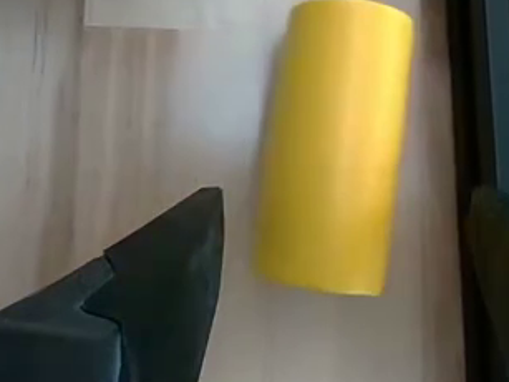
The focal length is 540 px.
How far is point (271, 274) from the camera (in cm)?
11.8
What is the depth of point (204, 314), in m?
0.092
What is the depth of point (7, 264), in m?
0.119
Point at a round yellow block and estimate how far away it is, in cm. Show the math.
Position in the image: (339, 103)
Edges: (267, 136), (400, 152)
Size in pixels = sqrt((400 - 267)^2 + (152 - 136)^2) = 134 px
Real size ≈ 3.1 cm
Distance = focal length * real size / size in pixels = 540 * 3.1 / 134 = 12.5 cm
